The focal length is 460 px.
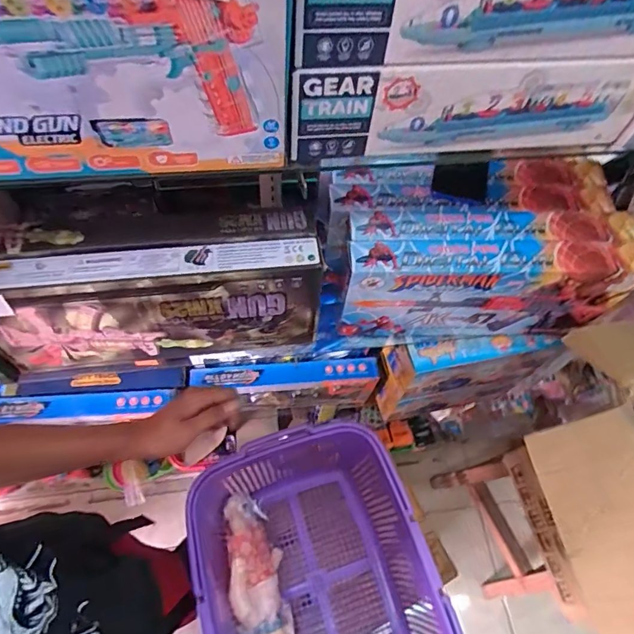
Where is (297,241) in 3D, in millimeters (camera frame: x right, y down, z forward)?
(-25, -97, 589)

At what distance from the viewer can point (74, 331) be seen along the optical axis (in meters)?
0.61

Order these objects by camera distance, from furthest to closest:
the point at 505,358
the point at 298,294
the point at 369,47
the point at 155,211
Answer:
the point at 155,211, the point at 505,358, the point at 298,294, the point at 369,47

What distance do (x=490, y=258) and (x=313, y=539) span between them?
1.811 feet

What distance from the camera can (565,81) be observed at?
13.83 inches

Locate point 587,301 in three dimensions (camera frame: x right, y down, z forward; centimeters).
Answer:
(39.5, -2.3, 68.0)

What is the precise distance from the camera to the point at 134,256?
56.5 centimetres

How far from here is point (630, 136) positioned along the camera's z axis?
405 millimetres

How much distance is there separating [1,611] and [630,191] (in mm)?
851

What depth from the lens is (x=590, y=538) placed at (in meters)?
0.57

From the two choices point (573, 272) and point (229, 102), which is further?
point (573, 272)

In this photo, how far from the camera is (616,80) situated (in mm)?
358

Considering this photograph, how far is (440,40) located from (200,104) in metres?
0.17

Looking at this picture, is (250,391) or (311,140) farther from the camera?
(250,391)

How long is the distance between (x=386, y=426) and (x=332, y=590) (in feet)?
2.01

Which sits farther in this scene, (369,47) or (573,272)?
(573,272)

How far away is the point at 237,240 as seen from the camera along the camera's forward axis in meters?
0.58

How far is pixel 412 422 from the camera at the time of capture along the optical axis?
4.428 feet

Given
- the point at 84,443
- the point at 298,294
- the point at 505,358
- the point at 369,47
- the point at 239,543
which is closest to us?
the point at 369,47

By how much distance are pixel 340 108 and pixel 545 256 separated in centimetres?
39.5

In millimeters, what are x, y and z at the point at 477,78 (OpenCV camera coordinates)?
(118, -176, 340)

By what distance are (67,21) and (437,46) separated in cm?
23.4

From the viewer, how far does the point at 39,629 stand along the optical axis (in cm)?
33.6
